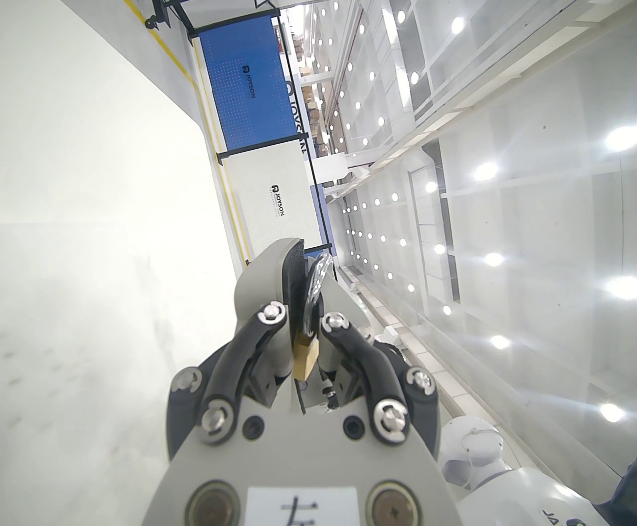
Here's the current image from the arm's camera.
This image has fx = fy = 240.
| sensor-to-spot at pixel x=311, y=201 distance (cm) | 305 |
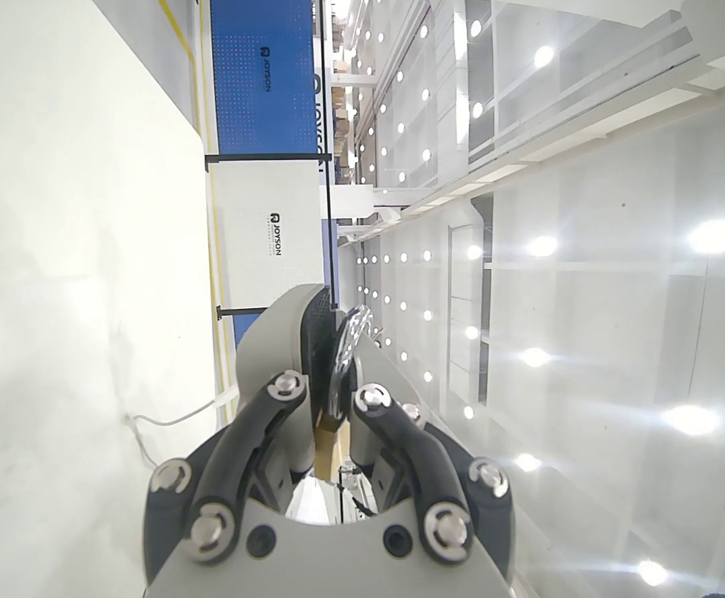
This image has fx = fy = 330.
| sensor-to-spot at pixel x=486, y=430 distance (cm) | 815 |
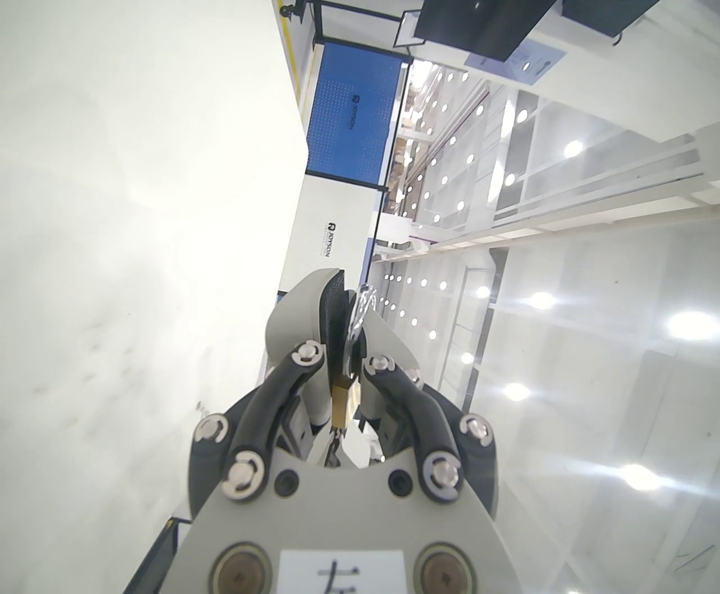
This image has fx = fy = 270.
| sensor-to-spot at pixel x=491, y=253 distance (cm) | 767 |
